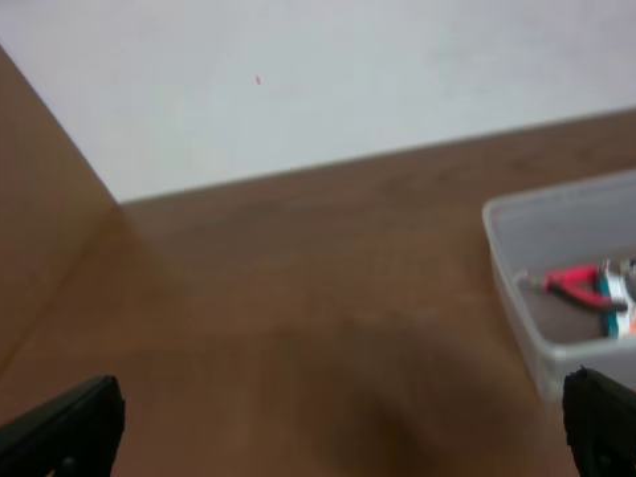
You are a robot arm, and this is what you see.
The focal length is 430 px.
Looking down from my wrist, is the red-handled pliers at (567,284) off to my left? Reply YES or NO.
NO
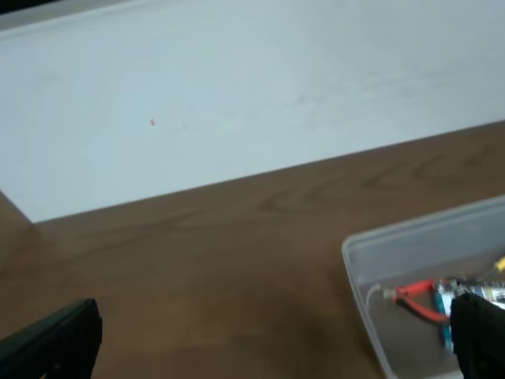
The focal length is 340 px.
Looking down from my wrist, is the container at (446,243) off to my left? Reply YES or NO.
NO
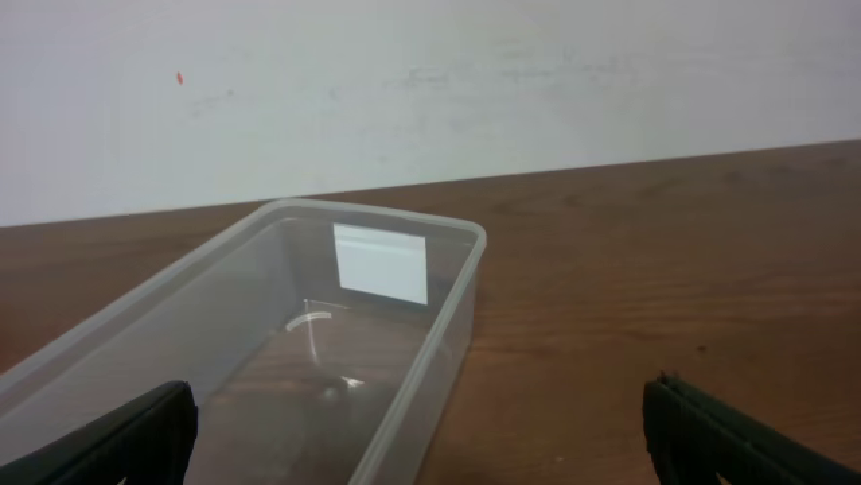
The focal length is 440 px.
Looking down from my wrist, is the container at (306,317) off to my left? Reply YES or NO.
YES
